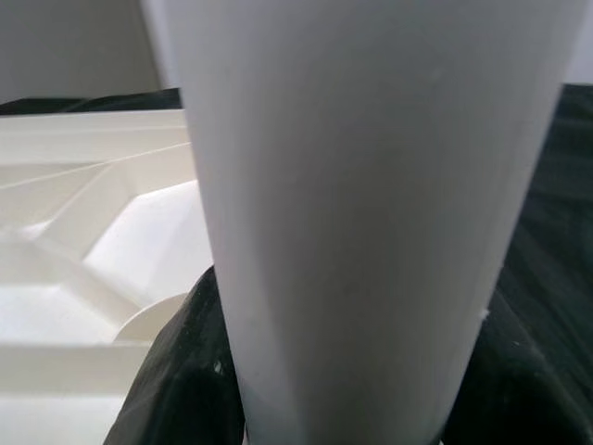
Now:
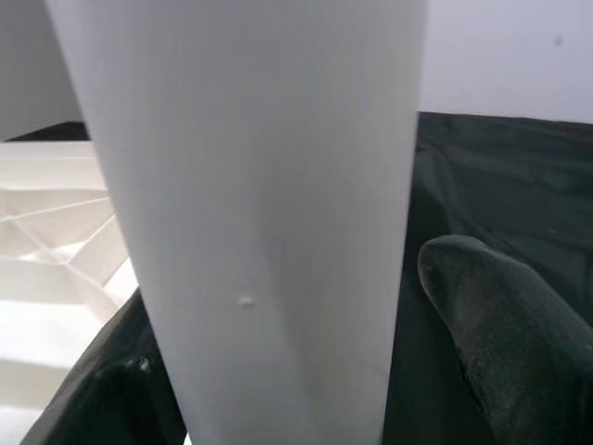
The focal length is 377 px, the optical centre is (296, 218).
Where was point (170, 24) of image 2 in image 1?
out of view
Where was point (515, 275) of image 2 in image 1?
on the gripper
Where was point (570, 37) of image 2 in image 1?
out of view
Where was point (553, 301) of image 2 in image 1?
on the gripper
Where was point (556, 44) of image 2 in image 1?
out of view
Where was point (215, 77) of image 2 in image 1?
out of view
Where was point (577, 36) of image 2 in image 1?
out of view
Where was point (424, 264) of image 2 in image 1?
on the gripper
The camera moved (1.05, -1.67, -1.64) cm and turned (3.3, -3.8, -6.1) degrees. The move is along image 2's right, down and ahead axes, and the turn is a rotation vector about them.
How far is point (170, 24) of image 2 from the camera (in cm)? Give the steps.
Same point in image 1: out of view, so can't triangulate
Depth ≈ 4.8 cm
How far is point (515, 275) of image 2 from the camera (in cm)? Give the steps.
Same point in image 1: it moves with the camera, so can't triangulate
Depth ≈ 7.0 cm
